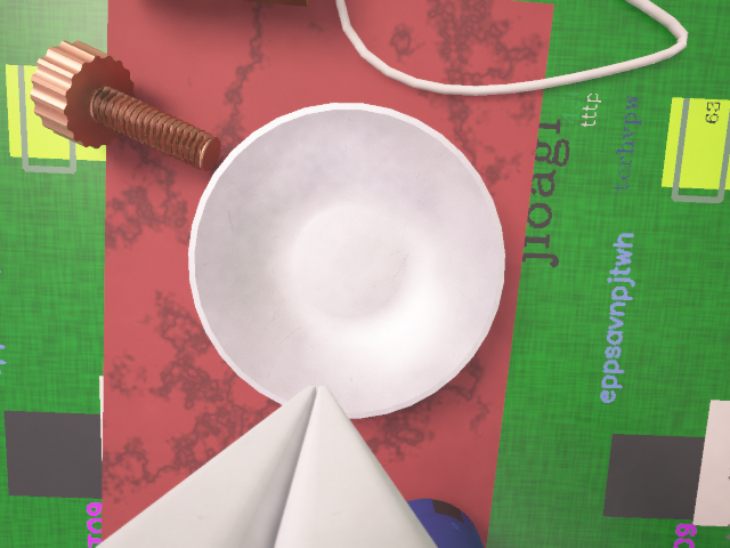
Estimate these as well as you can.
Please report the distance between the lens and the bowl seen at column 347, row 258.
9.0 inches
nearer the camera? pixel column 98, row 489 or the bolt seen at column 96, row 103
the bolt seen at column 96, row 103
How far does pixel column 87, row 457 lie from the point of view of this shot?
9.6 inches
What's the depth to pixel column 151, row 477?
9.7 inches
